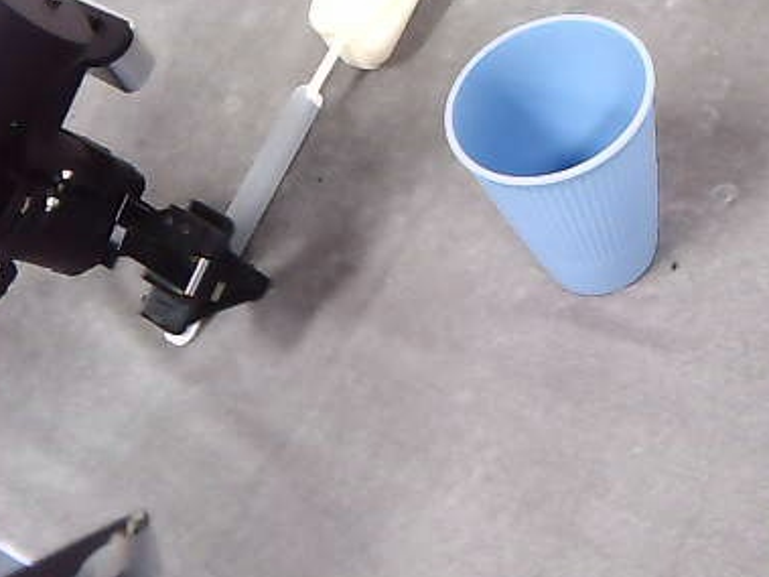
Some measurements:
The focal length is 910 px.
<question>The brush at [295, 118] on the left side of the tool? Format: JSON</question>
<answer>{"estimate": true}</answer>
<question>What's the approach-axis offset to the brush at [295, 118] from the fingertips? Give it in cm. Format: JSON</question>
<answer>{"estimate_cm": 42.8}</answer>
